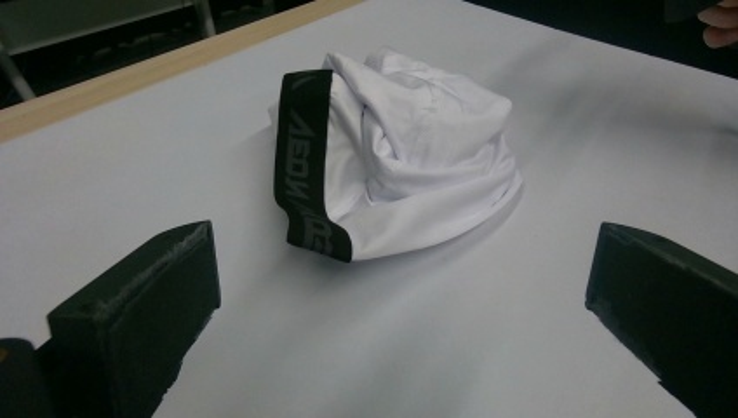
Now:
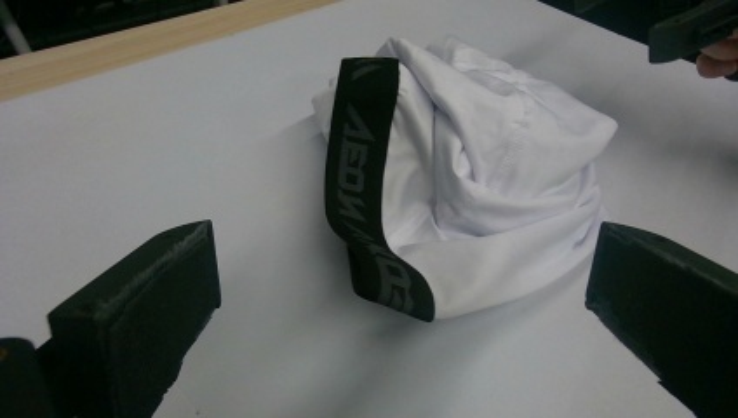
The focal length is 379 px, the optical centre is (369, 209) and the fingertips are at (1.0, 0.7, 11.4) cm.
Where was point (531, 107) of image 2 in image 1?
[438, 95]
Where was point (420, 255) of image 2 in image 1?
[351, 219]
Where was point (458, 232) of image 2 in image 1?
[385, 201]
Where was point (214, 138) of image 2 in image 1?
[191, 150]
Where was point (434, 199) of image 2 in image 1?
[366, 178]
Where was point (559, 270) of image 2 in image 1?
[473, 223]
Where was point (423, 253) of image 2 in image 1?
[354, 217]
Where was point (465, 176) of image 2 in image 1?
[387, 156]
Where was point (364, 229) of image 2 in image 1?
[307, 204]
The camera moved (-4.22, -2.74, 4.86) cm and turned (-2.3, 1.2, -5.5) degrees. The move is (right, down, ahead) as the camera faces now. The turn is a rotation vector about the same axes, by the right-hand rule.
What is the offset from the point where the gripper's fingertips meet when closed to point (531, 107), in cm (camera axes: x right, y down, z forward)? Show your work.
In image 1: (438, 95)
Lens distortion: small
Corrected for the turn = (438, 95) rotated by (2.3, -1.2, 5.5) degrees = (442, 86)
Disparity in x = 442 - 531 = -89 px
Pixels from centre = 442 - 369 = 73 px
Depth = (focal length × move right - pixels from centre × move ahead) / disparity = (379 × (-4.22) - 73 × 4.86) / (-89) = (-1599.38 - 354.78) / (-89) = -1954.16 / (-89) = 22.0 cm
Right of the camera = (x - centre x) × depth / focal length = (531 - 369) × 22.0 / 379 = 9.4 cm
Down from the camera = (y - centre y) × depth / focal length = (107 - 209) × 22.0 / 379 = -5.9 cm
Offset = (right, down, depth) - fingertips = (9.4, -5.9, 22.0) - (1.0, 0.7, 11.4) = (8.4, -6.6, 10.6) cm
Would closing now pinch that exact spot? no
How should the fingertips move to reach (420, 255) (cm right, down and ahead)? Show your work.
In image 1: (351, 219)
Lens distortion: small
Corrected for the turn = (351, 219) rotated by (2.3, -1.2, 5.5) degrees = (343, 202)
Disparity in x = 343 - 420 = -77 px
Pixels from centre = 343 - 369 = -26 px
Depth = (focal length × move right - pixels from centre × move ahead) / disparity = (379 × (-4.22) - (-26) × 4.86) / (-77) = (-1599.38 - (-126.36)) / (-77) = -1473.02 / (-77) = 19.1 cm
Right of the camera = (x - centre x) × depth / focal length = (420 - 369) × 19.1 / 379 = 2.6 cm
Down from the camera = (y - centre y) × depth / focal length = (255 - 209) × 19.1 / 379 = 2.3 cm
Offset = (right, down, depth) - fingertips = (2.6, 2.3, 19.1) - (1.0, 0.7, 11.4) = (1.6, 1.6, 7.7) cm
Would closing now pinch that exact spot? no
